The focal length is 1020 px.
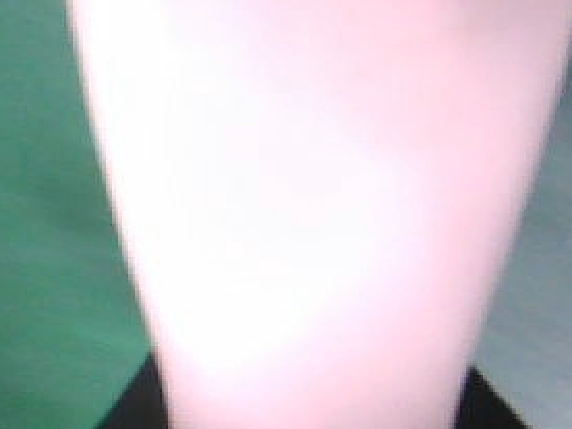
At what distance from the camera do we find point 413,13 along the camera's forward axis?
83mm

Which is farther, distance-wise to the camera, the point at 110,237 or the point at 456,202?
the point at 110,237

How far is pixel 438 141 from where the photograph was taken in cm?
8.8

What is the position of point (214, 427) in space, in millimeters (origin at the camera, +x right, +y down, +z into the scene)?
(-6, 19, 95)

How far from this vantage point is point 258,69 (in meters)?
0.084

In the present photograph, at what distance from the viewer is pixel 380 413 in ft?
0.307

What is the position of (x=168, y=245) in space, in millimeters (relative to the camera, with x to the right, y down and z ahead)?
(-10, 3, 93)

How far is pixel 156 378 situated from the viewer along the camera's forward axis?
0.103 meters

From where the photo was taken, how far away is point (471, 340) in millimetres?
101

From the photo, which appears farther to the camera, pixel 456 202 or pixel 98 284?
pixel 98 284

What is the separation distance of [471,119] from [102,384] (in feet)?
0.381

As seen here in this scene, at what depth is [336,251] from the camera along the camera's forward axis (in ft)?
0.295

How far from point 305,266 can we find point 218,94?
0.056ft

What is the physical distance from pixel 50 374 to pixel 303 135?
0.116 meters

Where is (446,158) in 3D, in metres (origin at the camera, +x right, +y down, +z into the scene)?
(0.014, -0.005, 0.089)

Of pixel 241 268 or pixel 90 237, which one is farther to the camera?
pixel 90 237

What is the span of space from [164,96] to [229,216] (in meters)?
0.012

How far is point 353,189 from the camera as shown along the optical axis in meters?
0.088

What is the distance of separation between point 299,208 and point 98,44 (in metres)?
0.023

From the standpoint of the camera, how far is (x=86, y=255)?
173mm
